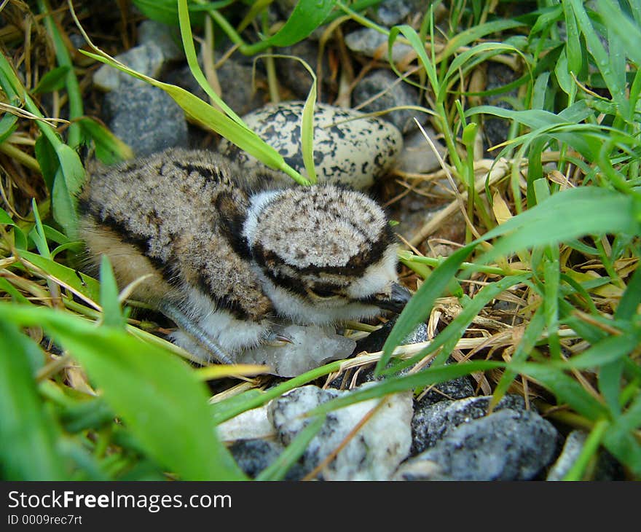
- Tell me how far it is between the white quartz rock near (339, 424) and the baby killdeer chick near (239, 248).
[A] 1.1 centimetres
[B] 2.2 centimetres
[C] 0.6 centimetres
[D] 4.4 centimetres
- [D] 4.4 centimetres
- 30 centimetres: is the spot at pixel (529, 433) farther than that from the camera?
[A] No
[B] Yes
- [A] No
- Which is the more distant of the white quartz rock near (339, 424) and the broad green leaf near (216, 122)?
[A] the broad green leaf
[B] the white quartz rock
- [A] the broad green leaf
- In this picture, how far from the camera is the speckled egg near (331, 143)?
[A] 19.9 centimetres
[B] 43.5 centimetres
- [A] 19.9 centimetres
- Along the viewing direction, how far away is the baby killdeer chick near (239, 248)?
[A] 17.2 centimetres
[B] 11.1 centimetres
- [A] 17.2 centimetres
